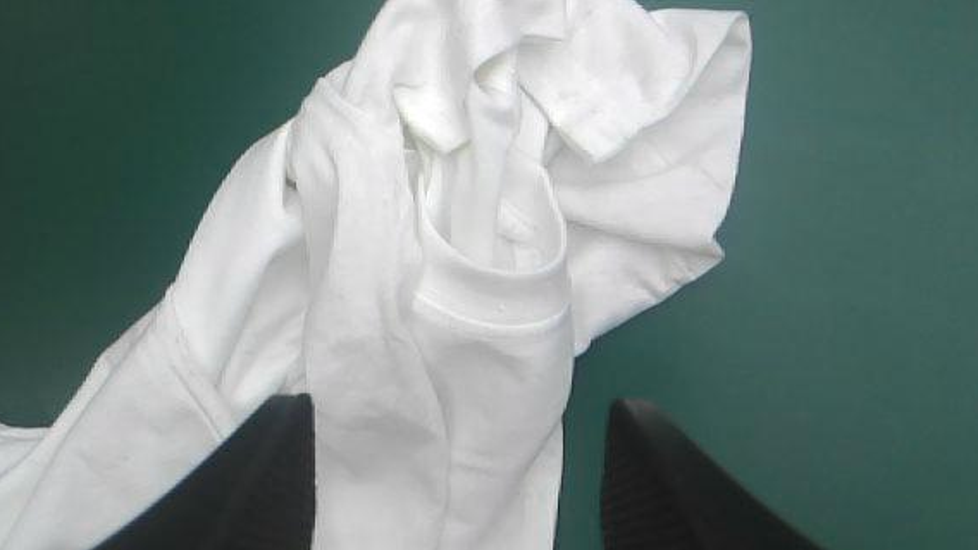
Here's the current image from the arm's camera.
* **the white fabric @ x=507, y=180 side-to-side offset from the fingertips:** Right by 18 millimetres.
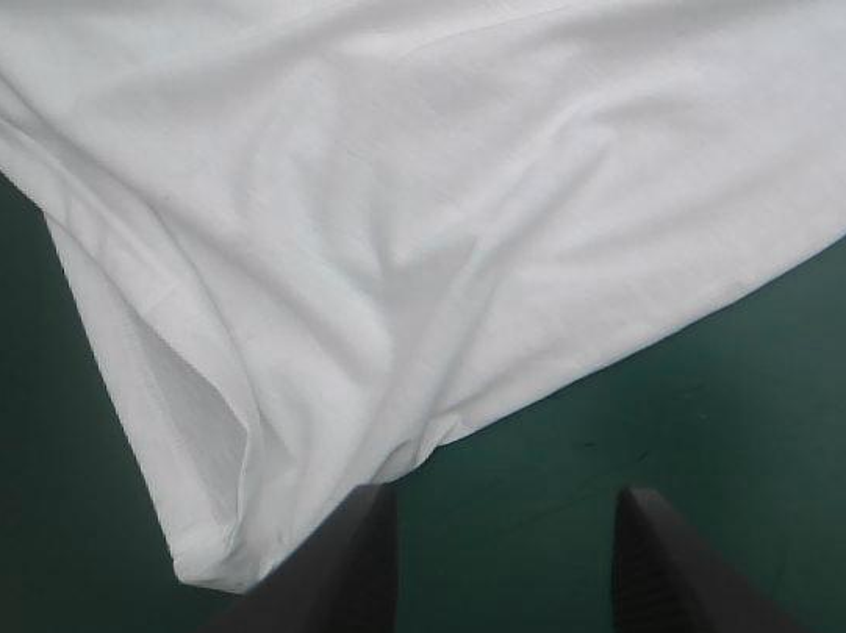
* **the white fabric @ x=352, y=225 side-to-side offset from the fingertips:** Left by 56 millimetres.
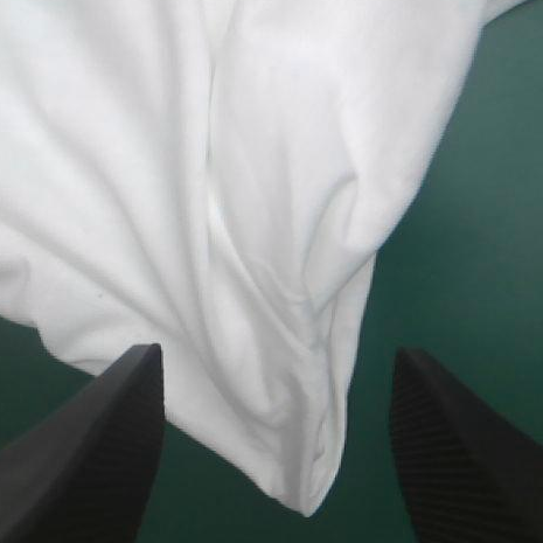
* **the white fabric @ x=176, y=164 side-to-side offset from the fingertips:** Left by 37 millimetres.
